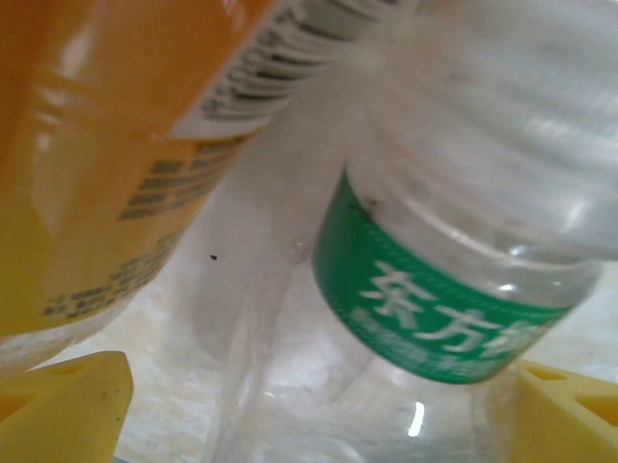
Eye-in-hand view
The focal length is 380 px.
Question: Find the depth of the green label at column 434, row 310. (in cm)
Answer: 7.5

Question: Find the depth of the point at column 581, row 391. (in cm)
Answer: 7.2

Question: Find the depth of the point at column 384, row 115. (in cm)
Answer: 7.6

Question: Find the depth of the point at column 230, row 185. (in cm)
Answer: 9.8

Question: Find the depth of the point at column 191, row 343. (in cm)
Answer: 15.6

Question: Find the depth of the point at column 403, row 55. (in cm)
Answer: 7.0

